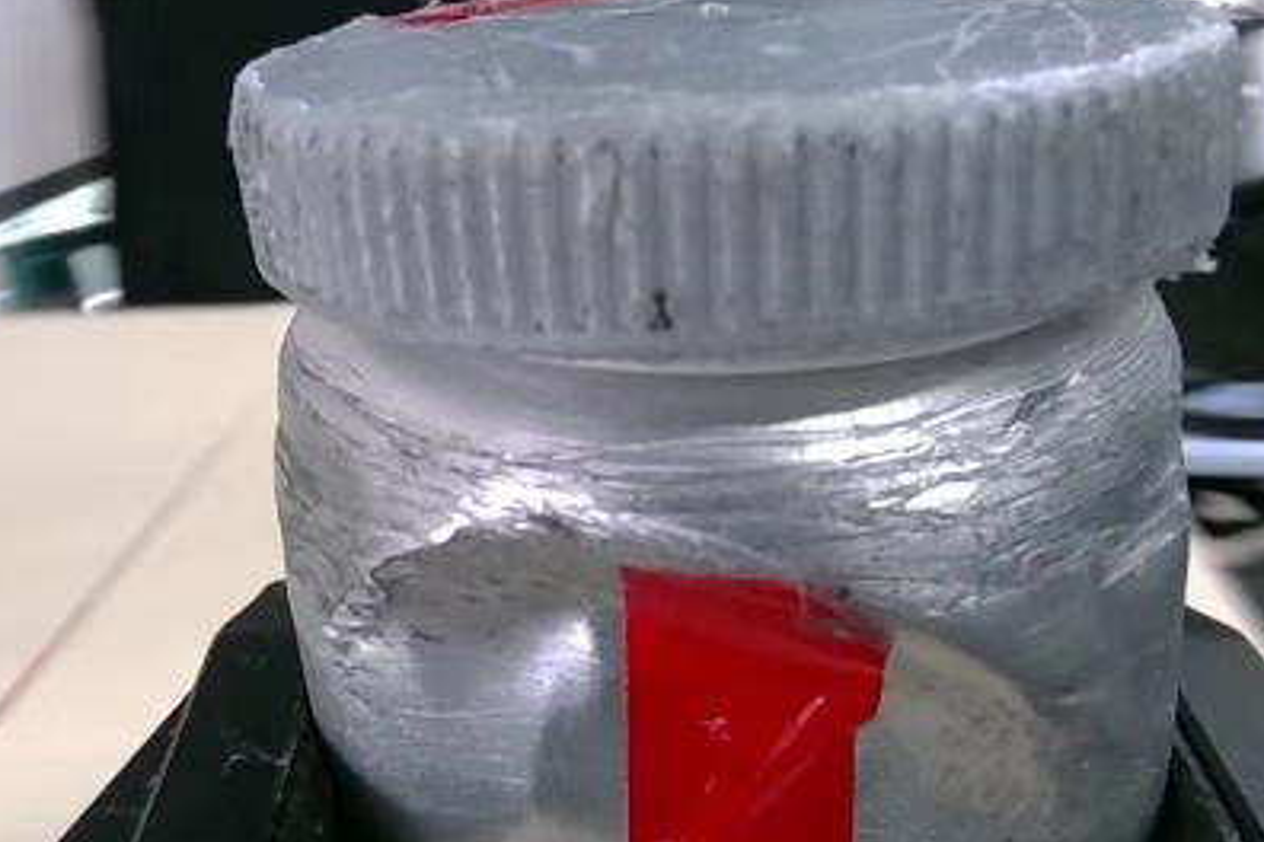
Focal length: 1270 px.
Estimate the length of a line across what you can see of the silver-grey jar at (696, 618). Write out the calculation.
Actual size ≈ 4.6 cm
Endpoints: (298, 618), (1179, 618)
Size in pixels = 1179 - 298 = 881 px
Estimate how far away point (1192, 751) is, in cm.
6.8
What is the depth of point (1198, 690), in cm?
7.0
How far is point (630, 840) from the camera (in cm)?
6.1
